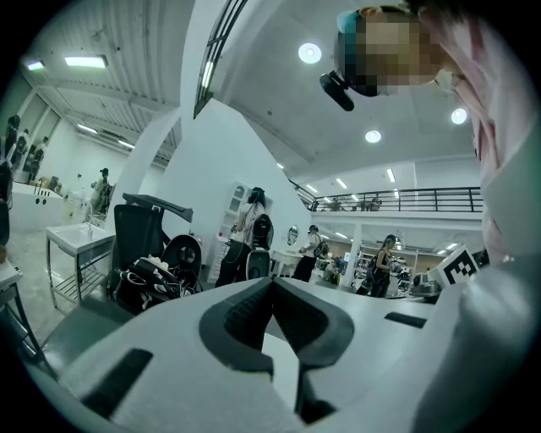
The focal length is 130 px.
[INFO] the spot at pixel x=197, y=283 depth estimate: 0.79m
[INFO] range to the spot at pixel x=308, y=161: 6.39m
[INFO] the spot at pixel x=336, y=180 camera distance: 6.07m
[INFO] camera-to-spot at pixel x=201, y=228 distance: 2.18m
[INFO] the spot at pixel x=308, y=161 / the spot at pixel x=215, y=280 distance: 6.72m
